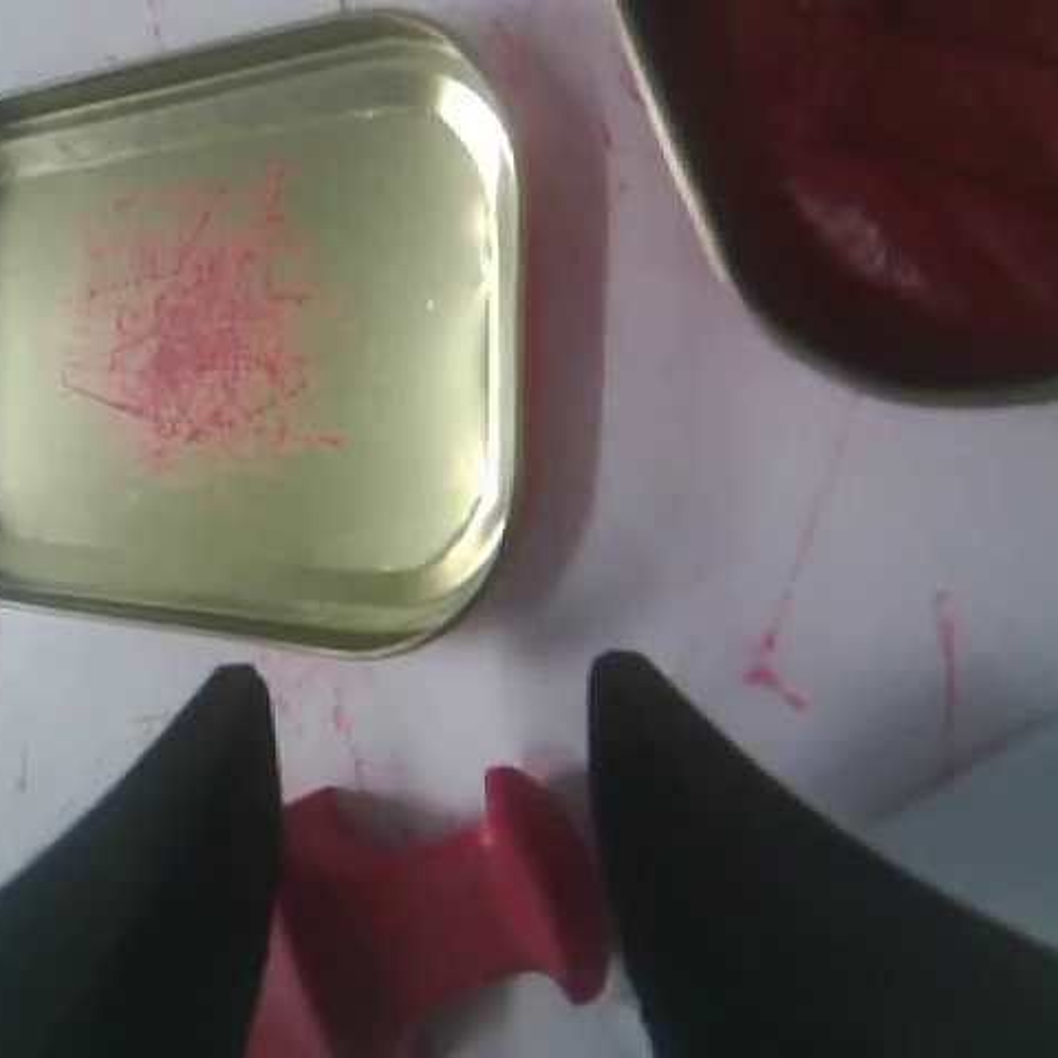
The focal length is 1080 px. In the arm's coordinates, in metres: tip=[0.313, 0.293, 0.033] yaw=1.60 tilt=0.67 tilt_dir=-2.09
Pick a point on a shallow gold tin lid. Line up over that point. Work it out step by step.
Shallow gold tin lid: at (199, 296)
Going straight down, the gripper lands at: (537, 710)
Gap right in the picture ≈ -0.065 m
Gap up in the picture ≈ 0.061 m
Picture right, in the arm's axes = (cos(yaw), sin(yaw)) = (cos(1.60), sin(1.60)) = (-0.029, 1.000)
Picture up, in the arm's axes = (-sin(yaw), cos(yaw)) = (-1.000, -0.029)
Move = gap right × picture right + gap up × picture up = -0.065 × (-0.029, 1.000) + 0.061 × (-1.000, -0.029) = (-0.059, -0.067) m
Goal = tip + move = (0.313, 0.293) + (-0.059, -0.067) = (0.254, 0.226) m
Distance to move = √((-0.059)² + (-0.067)²) = 0.089 m
Already lined up (within 0.02 m)? 0.089 ≥ 0.02, so no
